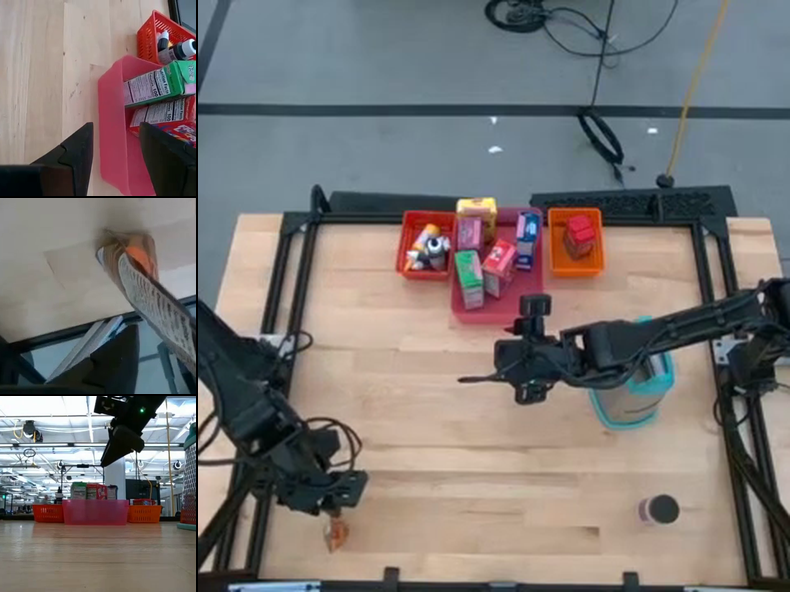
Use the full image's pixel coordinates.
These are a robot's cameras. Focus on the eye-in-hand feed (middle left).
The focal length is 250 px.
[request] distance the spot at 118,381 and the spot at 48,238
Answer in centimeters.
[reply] 13.2 cm
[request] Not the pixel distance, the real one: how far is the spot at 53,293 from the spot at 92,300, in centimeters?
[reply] 3.3 cm
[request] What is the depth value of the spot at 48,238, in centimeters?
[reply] 18.1 cm
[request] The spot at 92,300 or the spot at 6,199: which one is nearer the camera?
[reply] the spot at 6,199
